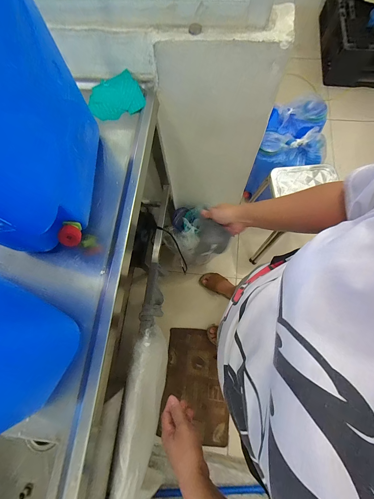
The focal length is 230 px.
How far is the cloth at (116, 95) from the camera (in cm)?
58.4
